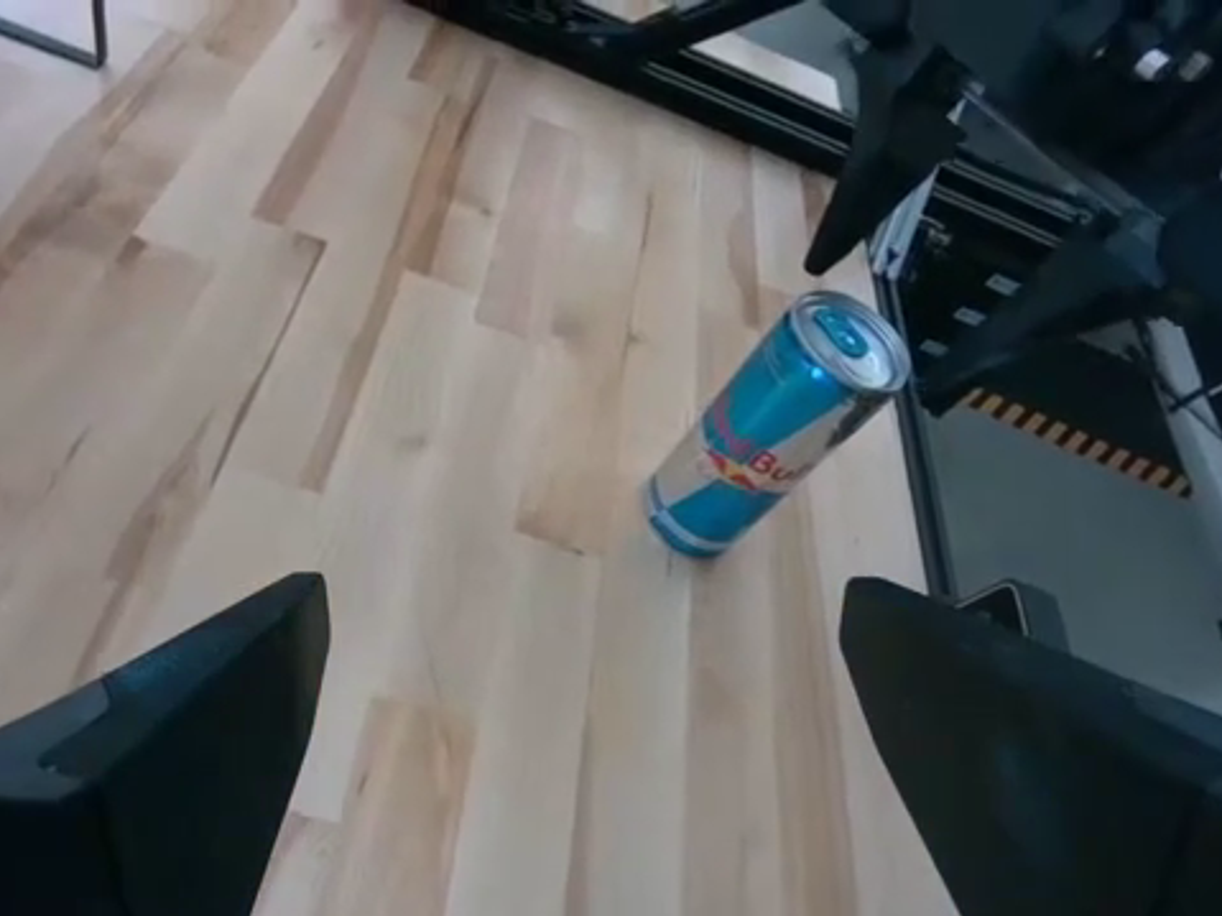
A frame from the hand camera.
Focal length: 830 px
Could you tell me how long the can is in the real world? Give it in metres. 0.140 m
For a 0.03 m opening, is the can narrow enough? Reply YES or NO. NO
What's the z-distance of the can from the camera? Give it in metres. 0.311 m
